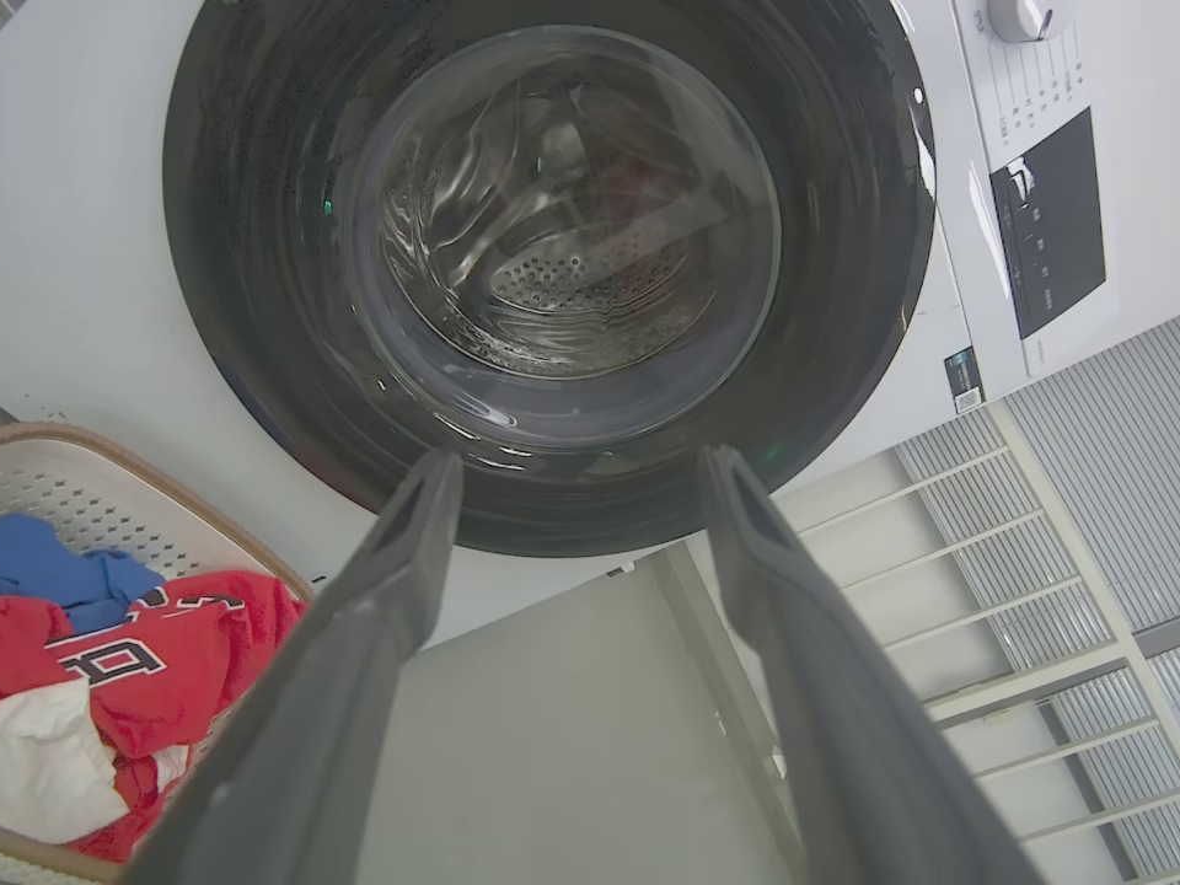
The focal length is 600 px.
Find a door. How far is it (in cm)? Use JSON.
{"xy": [242, 247], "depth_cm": 38.3}
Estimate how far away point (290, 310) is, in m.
0.415
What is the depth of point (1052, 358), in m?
0.510
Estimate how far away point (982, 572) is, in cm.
187.3
